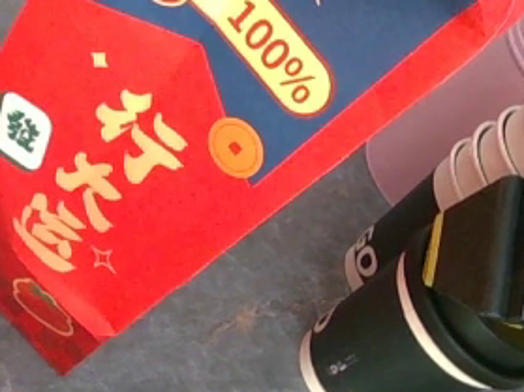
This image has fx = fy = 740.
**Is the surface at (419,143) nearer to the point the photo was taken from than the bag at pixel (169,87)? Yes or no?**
no

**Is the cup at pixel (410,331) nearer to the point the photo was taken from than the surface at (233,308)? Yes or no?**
yes

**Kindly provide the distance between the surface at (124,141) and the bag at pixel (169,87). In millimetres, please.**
31

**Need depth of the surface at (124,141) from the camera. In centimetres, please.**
26.0

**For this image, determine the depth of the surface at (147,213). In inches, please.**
10.6

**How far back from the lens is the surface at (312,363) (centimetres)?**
43.9

